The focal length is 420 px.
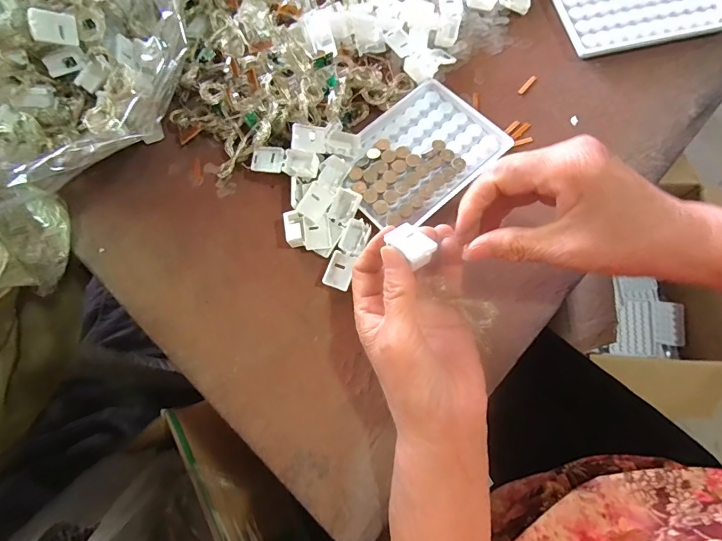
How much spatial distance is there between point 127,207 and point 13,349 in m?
0.16

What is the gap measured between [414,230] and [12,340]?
0.36 meters

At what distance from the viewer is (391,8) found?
37.1cm

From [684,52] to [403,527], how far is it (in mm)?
438

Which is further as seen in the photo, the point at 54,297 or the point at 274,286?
the point at 54,297

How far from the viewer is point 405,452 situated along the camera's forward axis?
0.24m

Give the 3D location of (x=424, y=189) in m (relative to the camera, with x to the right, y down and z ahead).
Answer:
(0.049, -0.062, 0.324)

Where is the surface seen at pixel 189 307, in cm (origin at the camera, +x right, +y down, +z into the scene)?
(-13.1, 2.8, 30.9)

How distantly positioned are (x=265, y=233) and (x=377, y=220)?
9.1 centimetres

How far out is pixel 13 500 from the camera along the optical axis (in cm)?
59.1

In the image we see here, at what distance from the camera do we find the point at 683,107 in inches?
13.84

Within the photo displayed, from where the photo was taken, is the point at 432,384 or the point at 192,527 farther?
the point at 192,527

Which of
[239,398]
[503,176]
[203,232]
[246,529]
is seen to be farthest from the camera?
[246,529]

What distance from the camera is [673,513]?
248mm

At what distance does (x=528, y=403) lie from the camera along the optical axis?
52.9 centimetres

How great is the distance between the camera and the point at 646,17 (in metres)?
0.37

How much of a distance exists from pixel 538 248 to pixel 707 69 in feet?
0.92

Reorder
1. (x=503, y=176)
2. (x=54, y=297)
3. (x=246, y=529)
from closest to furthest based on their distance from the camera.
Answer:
(x=503, y=176) → (x=54, y=297) → (x=246, y=529)

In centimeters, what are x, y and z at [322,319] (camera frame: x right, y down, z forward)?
(-2.9, 3.6, 30.5)

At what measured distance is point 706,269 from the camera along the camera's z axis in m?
0.22

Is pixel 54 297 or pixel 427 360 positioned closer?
pixel 427 360

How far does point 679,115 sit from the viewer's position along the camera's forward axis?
13.75 inches

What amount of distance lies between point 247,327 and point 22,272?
0.582 ft
